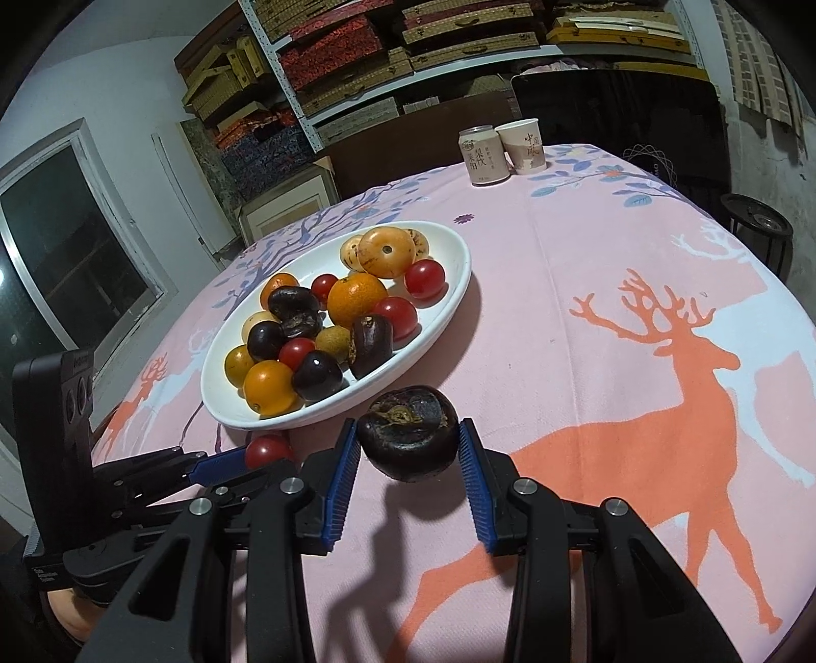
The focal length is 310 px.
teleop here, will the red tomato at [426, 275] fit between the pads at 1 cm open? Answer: No
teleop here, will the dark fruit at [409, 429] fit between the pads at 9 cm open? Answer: Yes
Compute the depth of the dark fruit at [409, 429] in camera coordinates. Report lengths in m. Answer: 0.112 m
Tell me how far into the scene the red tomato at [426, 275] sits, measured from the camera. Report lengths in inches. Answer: 8.9 in
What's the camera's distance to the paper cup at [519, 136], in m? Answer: 0.369 m
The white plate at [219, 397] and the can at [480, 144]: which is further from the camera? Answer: The can
